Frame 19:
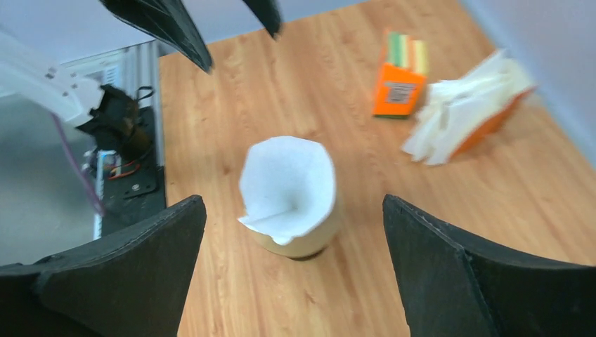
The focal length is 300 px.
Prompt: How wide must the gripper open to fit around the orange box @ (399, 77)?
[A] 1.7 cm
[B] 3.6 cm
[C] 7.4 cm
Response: C

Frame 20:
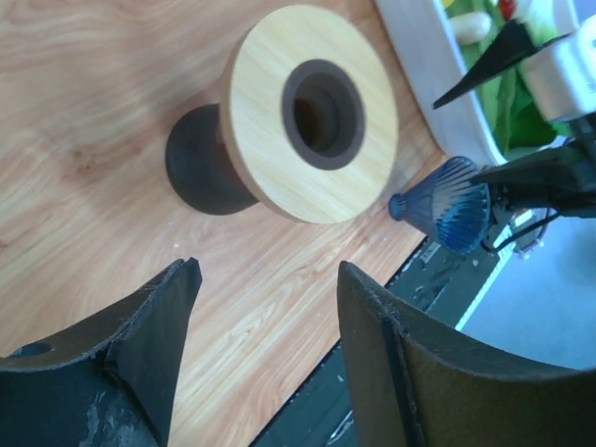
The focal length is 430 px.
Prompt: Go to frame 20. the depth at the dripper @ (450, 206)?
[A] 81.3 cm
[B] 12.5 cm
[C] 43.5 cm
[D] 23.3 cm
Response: C

